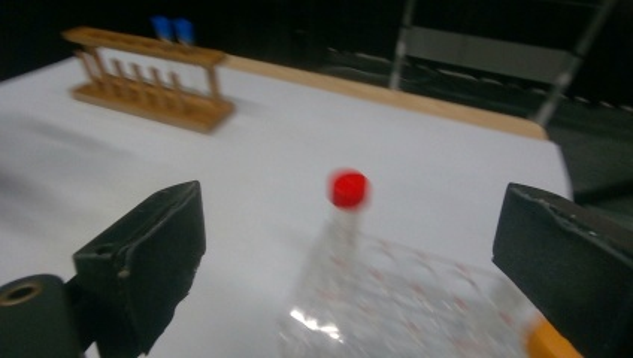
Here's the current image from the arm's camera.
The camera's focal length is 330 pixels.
Q: Can you measure the red-capped tube at x=348, y=190 to pixel x=447, y=35, in cm? No need to be exact.
A: That's roughly 172 cm.
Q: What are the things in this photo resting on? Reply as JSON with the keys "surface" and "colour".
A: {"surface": "tabletop", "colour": "white"}
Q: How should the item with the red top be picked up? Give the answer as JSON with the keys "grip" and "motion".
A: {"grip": "gently but firmly, without squeezing hard", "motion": "lift straight up and keep it upright"}
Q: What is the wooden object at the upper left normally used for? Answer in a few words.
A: Holding test tubes upright
Q: Which one is closer up, the red-capped tube at x=348, y=190 or pixel x=181, y=166?
A: It looks like the red-capped tube at x=348, y=190 is nearer.
